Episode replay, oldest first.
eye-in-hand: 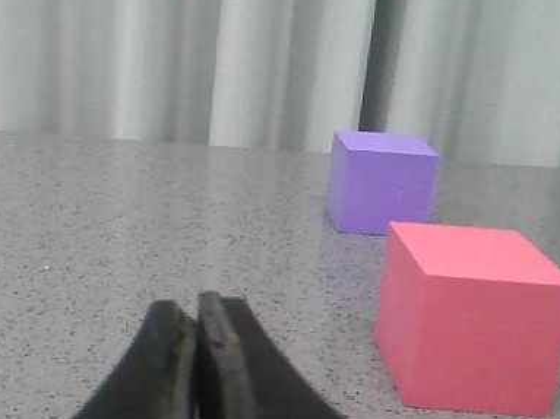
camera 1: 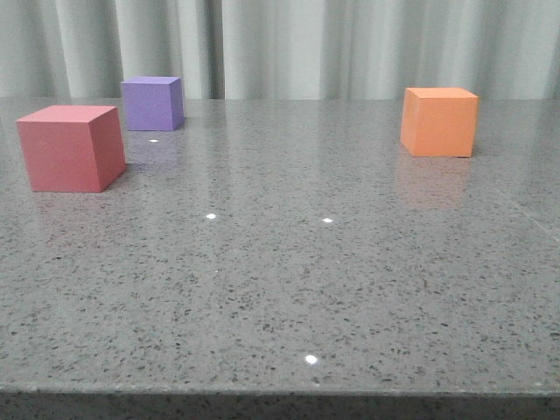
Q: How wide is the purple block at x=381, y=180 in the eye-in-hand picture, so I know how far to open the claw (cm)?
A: 7.6 centimetres
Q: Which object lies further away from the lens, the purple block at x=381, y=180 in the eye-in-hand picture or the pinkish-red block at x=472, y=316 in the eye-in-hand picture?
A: The purple block
